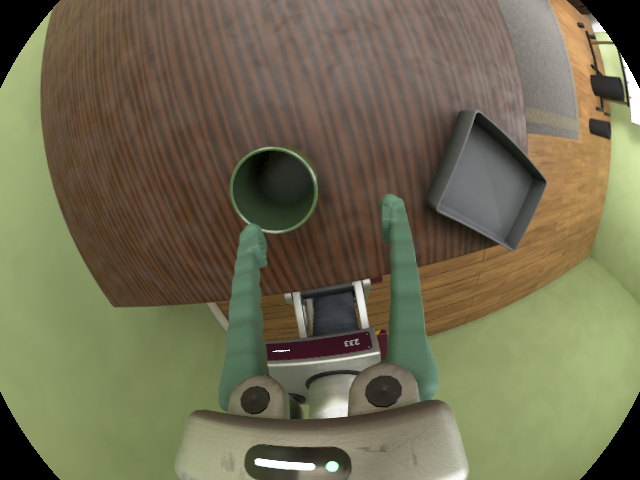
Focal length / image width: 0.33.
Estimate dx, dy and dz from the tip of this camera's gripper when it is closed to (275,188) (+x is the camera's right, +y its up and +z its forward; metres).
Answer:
(-0.058, 0.051, 0.091)

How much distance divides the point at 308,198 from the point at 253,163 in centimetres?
7.4

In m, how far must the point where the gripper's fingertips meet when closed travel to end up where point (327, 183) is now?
0.111

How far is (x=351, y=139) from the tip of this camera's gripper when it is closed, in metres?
0.134

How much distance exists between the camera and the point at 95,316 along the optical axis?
535mm

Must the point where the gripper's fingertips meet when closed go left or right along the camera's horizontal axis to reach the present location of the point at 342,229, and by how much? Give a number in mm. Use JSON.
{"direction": "right", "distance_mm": 31}

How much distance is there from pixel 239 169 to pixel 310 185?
0.105 metres

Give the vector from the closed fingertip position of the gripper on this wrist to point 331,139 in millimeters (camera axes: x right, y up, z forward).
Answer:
(13, 108, 68)

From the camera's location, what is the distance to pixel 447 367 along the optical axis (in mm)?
1453

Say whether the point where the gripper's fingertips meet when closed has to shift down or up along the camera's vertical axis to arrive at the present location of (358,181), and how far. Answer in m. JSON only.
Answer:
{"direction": "up", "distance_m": 0.061}

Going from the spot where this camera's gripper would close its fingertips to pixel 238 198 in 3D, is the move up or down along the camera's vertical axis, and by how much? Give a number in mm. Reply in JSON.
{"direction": "up", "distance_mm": 26}

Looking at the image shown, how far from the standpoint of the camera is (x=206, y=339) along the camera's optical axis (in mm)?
1336

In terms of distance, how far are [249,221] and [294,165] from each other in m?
0.098

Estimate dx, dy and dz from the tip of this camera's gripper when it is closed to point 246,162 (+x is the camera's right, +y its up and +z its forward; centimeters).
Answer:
(-6.9, 5.7, 0.9)

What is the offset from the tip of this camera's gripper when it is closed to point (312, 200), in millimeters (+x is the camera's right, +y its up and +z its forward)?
(-8, 22, 28)

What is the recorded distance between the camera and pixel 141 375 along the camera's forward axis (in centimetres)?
67.4

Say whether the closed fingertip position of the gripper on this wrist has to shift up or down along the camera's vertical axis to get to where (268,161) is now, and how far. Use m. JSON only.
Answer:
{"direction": "up", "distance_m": 0.082}

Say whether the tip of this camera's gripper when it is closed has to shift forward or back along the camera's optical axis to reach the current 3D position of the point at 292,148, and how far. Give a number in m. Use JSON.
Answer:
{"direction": "forward", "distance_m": 0.022}

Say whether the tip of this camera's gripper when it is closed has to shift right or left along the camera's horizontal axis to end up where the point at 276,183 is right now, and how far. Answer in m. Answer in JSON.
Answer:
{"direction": "left", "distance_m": 0.056}

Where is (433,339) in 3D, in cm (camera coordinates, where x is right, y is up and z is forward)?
(113.7, -99.7, 176.8)
